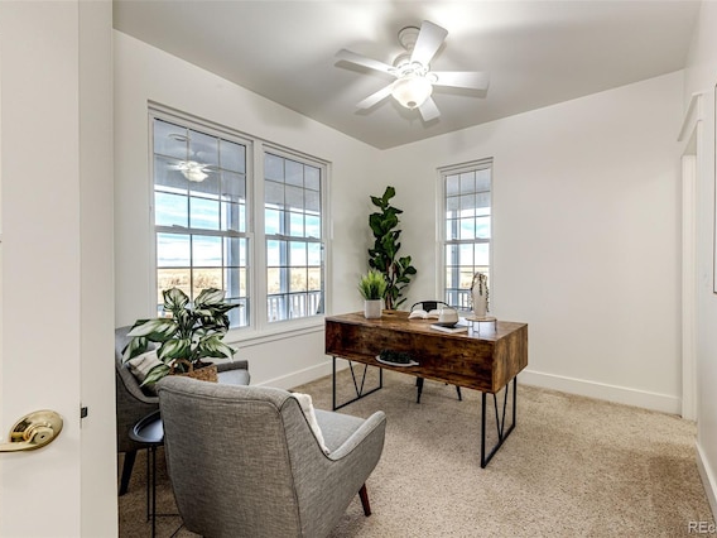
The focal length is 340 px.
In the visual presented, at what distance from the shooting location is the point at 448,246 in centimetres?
431

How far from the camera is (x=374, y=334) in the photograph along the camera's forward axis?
2635 millimetres

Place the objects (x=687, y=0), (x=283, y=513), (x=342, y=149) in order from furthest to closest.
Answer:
(x=342, y=149)
(x=687, y=0)
(x=283, y=513)

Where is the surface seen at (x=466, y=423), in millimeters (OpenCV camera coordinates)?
(868, 1238, 2718)

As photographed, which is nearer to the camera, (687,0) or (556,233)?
(687,0)

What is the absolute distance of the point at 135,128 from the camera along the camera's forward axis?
2.55 meters

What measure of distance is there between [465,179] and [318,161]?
1789mm

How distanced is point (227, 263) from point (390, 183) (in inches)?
98.9

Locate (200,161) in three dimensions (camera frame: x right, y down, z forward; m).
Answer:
(-1.38, -0.95, 3.02)

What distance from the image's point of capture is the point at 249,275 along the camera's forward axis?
3366mm

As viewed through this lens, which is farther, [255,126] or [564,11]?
[255,126]

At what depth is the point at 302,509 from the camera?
119cm

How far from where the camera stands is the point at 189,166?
2946mm

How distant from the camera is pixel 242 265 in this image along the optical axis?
333 centimetres

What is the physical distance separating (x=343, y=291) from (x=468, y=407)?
6.51 ft

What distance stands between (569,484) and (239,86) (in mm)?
3928

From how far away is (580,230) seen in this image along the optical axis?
10.8 ft

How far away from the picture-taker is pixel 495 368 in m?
2.01

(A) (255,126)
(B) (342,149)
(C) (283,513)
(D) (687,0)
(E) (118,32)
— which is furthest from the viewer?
(B) (342,149)

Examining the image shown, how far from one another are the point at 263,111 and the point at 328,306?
2.20 metres

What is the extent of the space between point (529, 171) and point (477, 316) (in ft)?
6.47

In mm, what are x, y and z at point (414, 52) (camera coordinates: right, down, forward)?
(352, -1349, 2117)

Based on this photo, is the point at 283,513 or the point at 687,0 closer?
the point at 283,513
